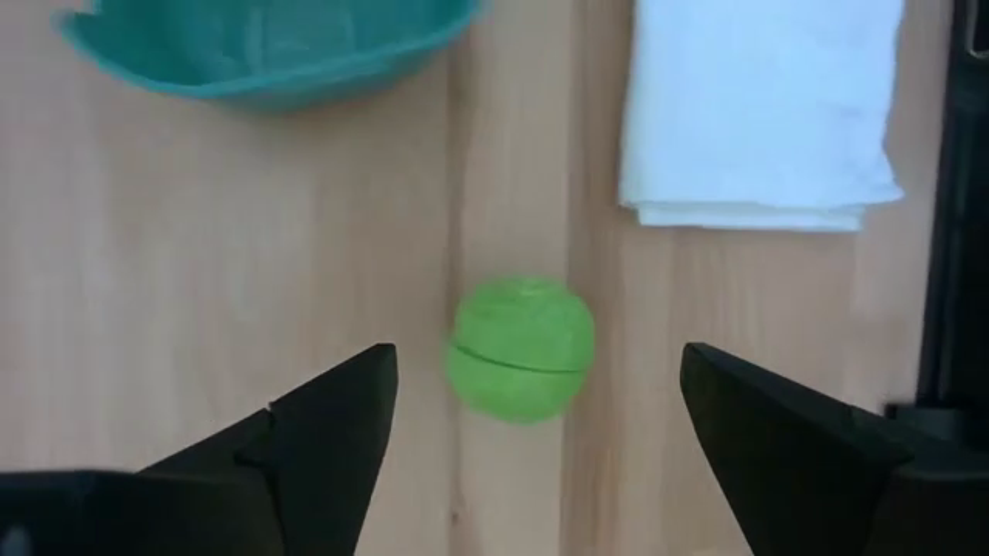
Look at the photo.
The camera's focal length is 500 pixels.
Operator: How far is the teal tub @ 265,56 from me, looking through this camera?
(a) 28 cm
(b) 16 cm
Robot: b
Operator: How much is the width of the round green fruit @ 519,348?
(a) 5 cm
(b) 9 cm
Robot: a
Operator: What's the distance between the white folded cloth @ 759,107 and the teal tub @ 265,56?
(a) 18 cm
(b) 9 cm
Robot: a
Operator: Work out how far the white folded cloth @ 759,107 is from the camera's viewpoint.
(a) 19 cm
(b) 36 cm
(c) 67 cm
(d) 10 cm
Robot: a
